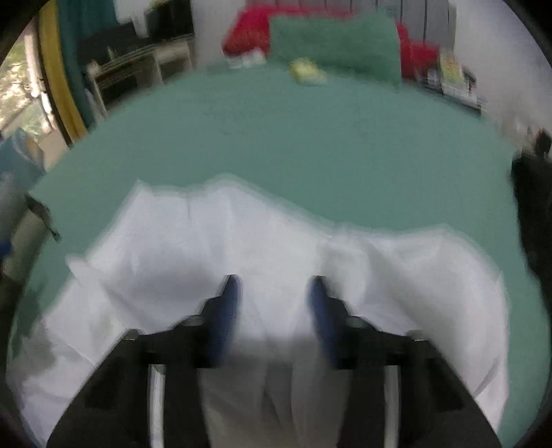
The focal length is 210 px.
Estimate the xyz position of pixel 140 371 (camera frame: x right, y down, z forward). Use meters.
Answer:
(-0.045, 0.047, 0.048)

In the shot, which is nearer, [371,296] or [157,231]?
[371,296]

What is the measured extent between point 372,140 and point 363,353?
10.55 inches

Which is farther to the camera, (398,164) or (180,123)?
(180,123)

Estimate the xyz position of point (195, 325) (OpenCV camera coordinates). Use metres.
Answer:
(-0.031, 0.037, 0.071)

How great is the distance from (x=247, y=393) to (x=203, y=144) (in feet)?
0.860

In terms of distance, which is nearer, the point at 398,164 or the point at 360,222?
the point at 360,222

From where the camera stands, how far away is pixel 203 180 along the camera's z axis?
20.0cm

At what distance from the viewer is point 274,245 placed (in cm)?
13.9

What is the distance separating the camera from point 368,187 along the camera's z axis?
18.9 centimetres

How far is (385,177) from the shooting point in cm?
19.9

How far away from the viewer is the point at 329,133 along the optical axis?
25.1 cm

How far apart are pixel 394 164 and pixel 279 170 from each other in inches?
5.44

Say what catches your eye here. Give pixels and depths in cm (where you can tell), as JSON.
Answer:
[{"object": "white garment", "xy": [262, 248], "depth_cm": 13.8}, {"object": "green pillow", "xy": [334, 41]}]

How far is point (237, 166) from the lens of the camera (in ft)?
0.688

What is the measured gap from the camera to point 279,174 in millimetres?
201

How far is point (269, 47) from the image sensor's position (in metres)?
0.727

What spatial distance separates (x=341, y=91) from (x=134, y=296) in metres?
0.498
